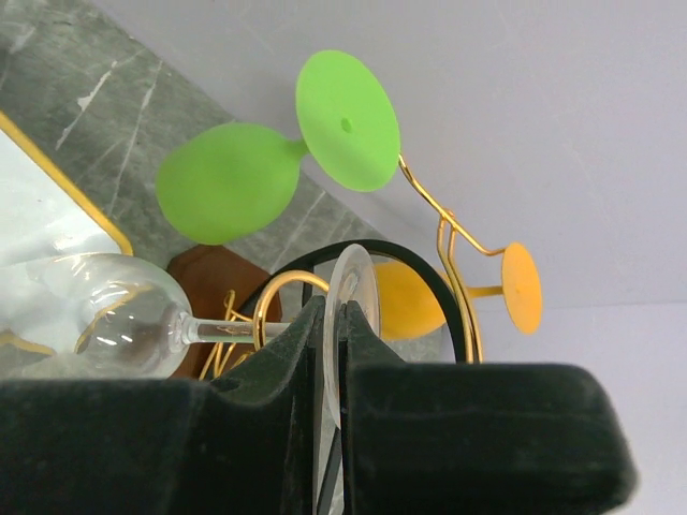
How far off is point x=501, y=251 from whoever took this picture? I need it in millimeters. About 331mm from the camera.
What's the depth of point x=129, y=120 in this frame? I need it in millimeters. I'd estimate 392mm.
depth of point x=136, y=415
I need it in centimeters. Point x=136, y=415 sits about 3.1cm away.
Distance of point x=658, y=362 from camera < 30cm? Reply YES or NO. NO
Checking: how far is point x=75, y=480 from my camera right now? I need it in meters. About 0.029m.
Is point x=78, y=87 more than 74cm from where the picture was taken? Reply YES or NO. NO
